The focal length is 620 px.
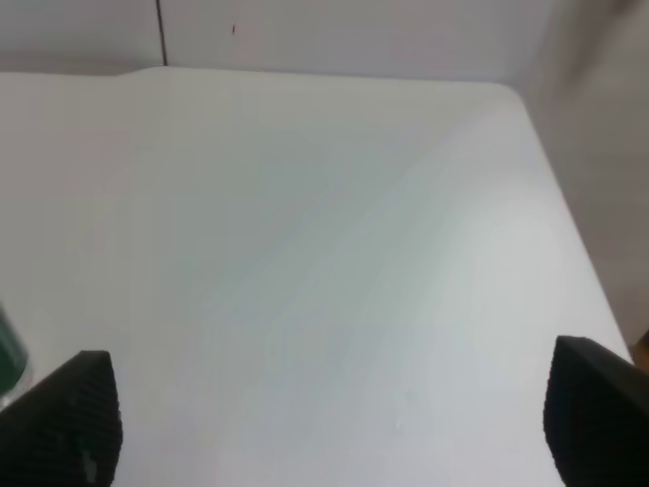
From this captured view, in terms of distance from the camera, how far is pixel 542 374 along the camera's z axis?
1.368ft

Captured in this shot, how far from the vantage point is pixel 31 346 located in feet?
1.29
